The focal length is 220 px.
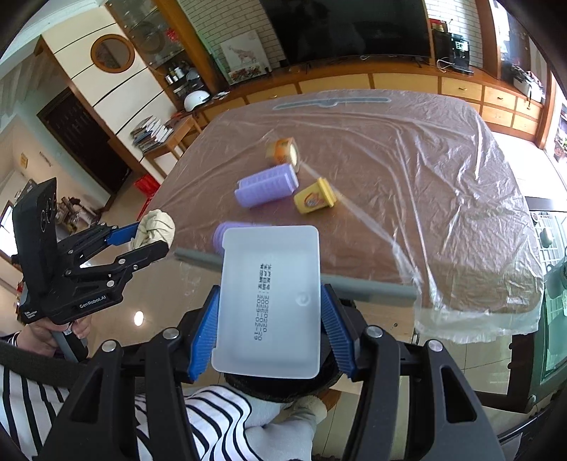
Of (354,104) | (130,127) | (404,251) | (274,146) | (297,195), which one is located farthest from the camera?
(130,127)

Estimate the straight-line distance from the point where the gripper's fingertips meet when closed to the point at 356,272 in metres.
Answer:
0.106

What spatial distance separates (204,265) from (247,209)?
9.5cm

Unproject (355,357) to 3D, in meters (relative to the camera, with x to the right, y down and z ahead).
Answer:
(0.029, 0.042, 0.066)

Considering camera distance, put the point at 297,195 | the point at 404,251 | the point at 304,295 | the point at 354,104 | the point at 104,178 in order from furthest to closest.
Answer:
the point at 104,178 → the point at 354,104 → the point at 297,195 → the point at 404,251 → the point at 304,295

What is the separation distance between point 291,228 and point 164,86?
2.593 metres

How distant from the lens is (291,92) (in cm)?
145.1

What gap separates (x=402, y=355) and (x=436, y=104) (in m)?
0.484

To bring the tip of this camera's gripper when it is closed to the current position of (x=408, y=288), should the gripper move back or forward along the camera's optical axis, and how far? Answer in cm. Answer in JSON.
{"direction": "forward", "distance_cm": 2.8}

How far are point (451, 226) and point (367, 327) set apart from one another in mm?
194

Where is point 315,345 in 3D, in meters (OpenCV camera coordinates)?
(0.019, 0.048, 0.090)

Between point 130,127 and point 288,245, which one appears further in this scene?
point 130,127

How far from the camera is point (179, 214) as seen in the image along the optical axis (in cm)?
35.4

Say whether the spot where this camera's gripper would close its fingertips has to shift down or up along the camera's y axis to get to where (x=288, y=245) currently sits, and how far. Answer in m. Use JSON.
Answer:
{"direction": "up", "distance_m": 0.034}

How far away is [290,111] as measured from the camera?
16.32 inches

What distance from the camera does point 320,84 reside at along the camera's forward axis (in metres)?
1.329

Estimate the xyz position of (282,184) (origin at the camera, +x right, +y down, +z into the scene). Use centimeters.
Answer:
(1.2, -6.6, 25.6)

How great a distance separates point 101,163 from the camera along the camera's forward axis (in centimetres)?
233.4

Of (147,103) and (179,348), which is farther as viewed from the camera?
(147,103)

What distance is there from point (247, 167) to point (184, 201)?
12.9 centimetres

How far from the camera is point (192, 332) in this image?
0.078 metres

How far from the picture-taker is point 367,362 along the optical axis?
63mm

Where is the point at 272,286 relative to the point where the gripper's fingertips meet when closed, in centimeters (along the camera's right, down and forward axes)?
(-0.2, -1.4, -2.6)

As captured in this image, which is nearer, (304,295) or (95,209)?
(304,295)

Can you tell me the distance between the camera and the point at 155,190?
1.986m

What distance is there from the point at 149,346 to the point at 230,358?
43 millimetres

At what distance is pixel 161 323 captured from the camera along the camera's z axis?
114.3 centimetres
